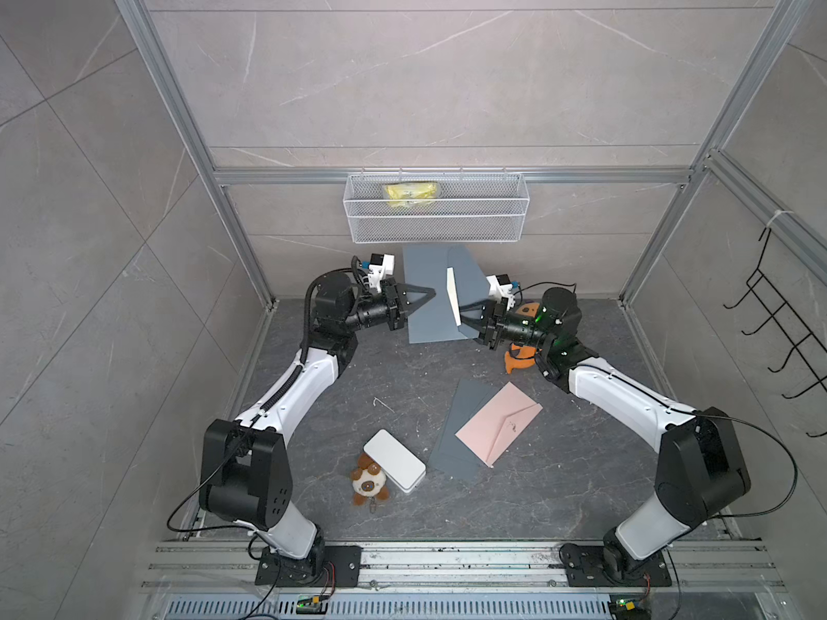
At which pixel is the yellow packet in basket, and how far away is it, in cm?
(400, 194), 85.4 cm
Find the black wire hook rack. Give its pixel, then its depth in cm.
(781, 316), 74.1 cm
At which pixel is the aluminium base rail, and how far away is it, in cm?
(465, 580), 74.3 cm
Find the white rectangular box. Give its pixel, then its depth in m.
(403, 466), 0.833 m
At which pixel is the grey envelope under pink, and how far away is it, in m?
(452, 453), 0.902 m
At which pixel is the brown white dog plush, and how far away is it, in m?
(369, 479), 0.828 m
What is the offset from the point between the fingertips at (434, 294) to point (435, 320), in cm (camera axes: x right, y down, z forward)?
0.1, 5.0, -2.6
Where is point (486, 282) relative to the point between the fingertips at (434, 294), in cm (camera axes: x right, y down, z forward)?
10.2, -2.5, 1.4
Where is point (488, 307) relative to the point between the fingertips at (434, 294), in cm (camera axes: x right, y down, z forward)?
9.8, 2.8, -3.8
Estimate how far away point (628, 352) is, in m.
1.107
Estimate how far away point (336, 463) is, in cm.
89.0
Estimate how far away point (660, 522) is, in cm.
54.9
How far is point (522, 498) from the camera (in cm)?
83.5
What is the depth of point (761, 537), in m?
0.787
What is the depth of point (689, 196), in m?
0.967
